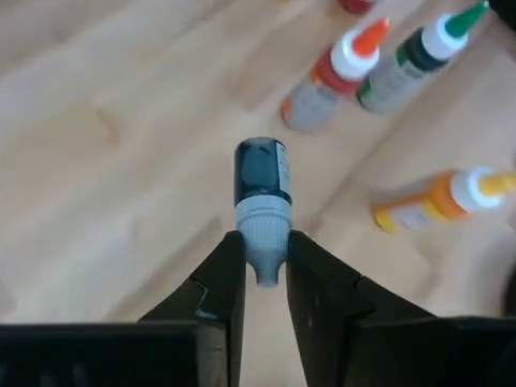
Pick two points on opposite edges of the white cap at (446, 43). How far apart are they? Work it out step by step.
Actual size ≈ 2.6 cm
Endpoints: (433, 24), (454, 54)
Size in the image = sqrt((454 - 433)^2 + (54 - 24)^2) = 37 px
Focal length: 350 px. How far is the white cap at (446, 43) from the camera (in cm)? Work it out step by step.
Distance = focal length * actual size / size in the image = 350 * 2.6 / 37 = 24.6 cm
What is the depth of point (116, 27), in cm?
28.3
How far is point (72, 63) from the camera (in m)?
0.267
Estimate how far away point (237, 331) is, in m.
0.075
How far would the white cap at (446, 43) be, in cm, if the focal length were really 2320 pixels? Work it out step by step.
Distance = focal length * actual size / size in the image = 2320 * 2.6 / 37 = 163.0 cm
